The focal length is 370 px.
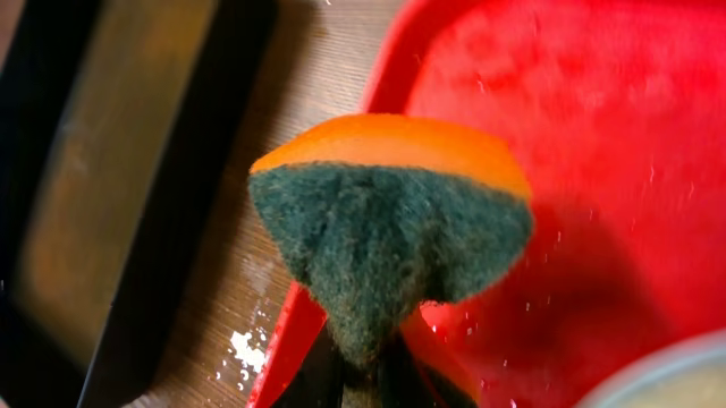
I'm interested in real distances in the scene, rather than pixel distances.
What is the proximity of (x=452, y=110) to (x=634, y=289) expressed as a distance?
9.2 cm

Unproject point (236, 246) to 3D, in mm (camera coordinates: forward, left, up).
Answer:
(195, 68, -22)

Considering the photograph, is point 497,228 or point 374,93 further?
point 374,93

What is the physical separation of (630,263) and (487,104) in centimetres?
7.6

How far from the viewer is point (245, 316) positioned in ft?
0.610

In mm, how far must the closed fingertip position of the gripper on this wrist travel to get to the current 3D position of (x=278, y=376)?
85

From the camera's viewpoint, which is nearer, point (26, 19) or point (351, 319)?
point (351, 319)

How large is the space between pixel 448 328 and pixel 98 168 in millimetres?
256

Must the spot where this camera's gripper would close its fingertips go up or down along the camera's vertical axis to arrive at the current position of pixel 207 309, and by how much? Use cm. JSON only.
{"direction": "down", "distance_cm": 2.3}

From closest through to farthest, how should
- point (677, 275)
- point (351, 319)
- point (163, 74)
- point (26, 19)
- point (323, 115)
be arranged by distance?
point (351, 319), point (677, 275), point (323, 115), point (163, 74), point (26, 19)

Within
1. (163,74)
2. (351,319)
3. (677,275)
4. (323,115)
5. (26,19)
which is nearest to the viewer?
(351,319)

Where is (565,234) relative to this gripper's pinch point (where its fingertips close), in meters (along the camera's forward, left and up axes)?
(0.034, -0.072, 0.024)

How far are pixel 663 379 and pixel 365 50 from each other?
172 millimetres

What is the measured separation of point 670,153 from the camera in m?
0.120

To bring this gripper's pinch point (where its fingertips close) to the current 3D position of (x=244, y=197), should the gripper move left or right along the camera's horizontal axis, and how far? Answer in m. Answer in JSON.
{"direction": "left", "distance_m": 0.063}

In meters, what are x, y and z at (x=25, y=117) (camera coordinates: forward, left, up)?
(0.275, 0.256, 0.066)

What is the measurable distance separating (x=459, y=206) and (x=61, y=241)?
11.97 inches

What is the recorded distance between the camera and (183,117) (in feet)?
0.557

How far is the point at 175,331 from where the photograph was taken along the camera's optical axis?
0.675ft

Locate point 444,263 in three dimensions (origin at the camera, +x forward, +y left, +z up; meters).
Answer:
(0.071, -0.015, -0.011)

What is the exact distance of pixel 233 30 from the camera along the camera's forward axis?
180mm

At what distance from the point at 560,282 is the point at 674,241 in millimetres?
36

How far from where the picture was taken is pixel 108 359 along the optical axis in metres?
0.175

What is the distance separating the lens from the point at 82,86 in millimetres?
278

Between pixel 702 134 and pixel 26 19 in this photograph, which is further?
pixel 26 19

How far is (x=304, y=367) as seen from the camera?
0.066 metres

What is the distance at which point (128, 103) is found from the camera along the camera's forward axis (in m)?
0.249
